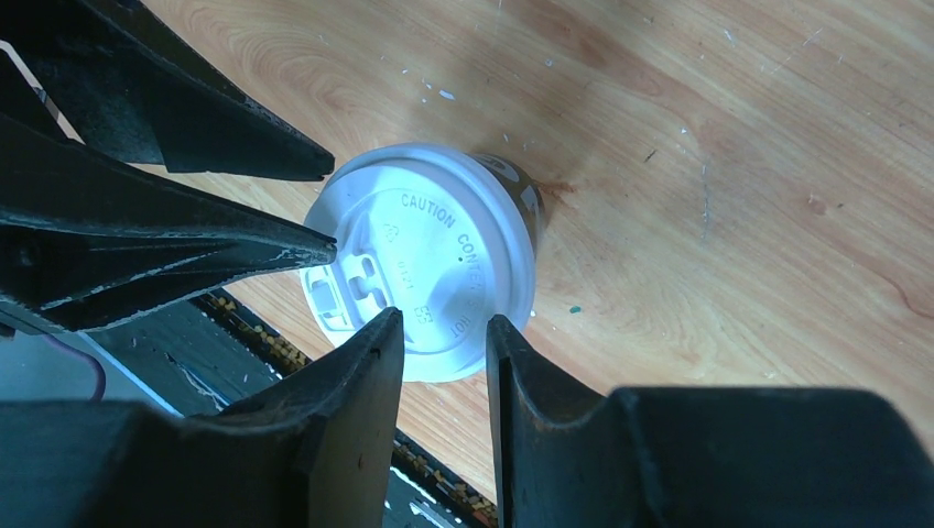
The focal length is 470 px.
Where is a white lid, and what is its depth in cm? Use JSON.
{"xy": [416, 211], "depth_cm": 15.2}
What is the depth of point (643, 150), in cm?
21.9
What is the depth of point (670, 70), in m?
0.20
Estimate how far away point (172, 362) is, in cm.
39.6
